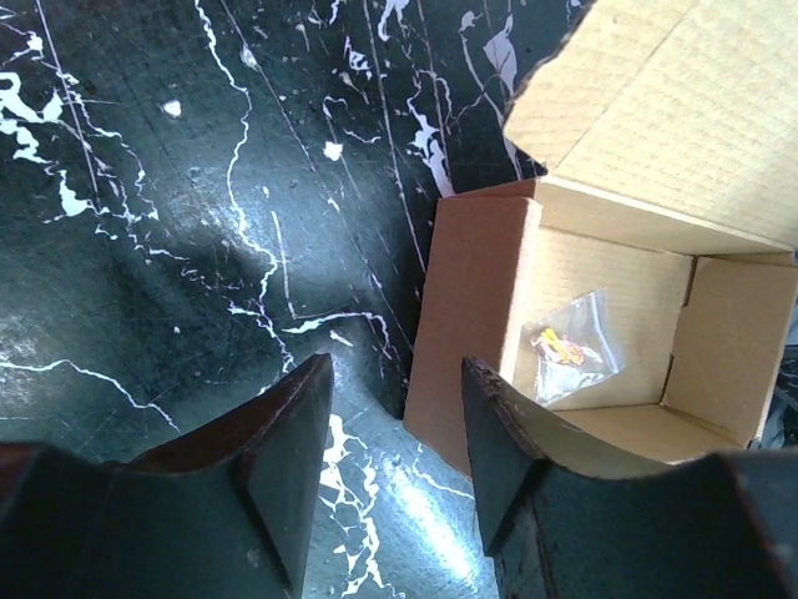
L/R offset from the fingertips to the box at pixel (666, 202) = 95mm right
TCP to the box along tool axis = 56mm
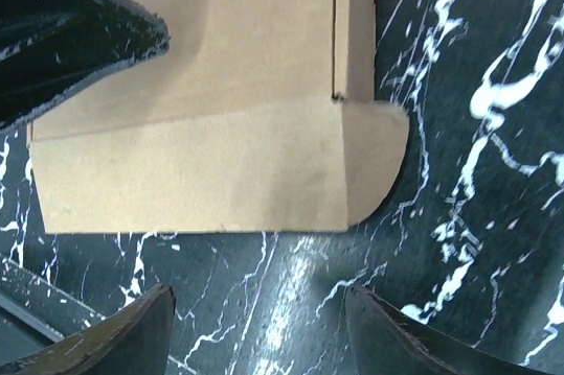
L/R offset from the fingertips to the cardboard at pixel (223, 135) = 15mm left
TCP to the cardboard along tool axis = 61mm
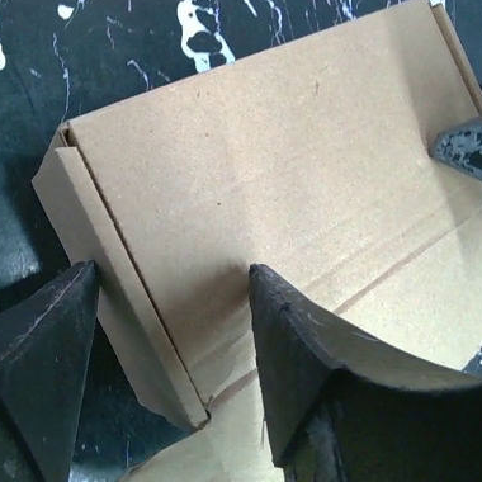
L/R offset from the fingertips to the cardboard at pixel (283, 157) = 37mm right
TCP to the cardboard at pixel (283, 157) along tool axis = 38mm
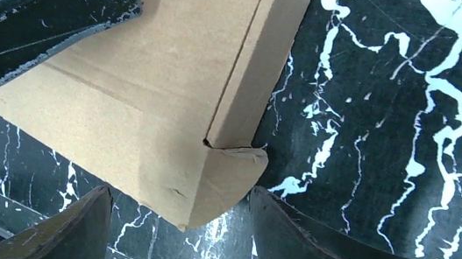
L/R offset from the fingertips to the cardboard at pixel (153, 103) = 13mm left
TCP to the cardboard along tool axis = 39mm
